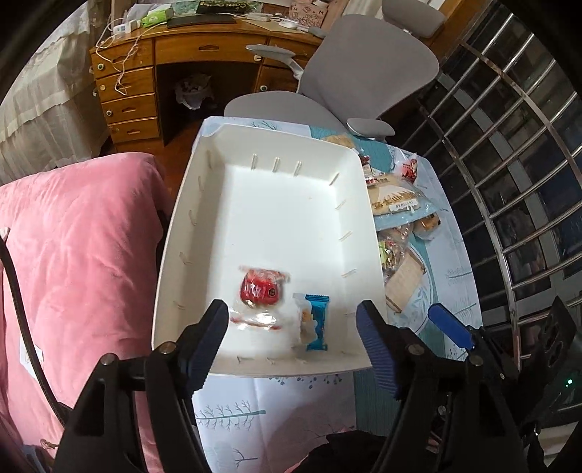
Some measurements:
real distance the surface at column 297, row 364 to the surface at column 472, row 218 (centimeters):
73.6
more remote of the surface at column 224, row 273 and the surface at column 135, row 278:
surface at column 135, row 278
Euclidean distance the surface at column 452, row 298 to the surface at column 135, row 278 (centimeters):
72.0
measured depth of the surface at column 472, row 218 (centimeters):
57.2
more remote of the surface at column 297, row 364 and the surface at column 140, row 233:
surface at column 140, row 233
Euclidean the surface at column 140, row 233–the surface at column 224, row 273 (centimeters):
33.4
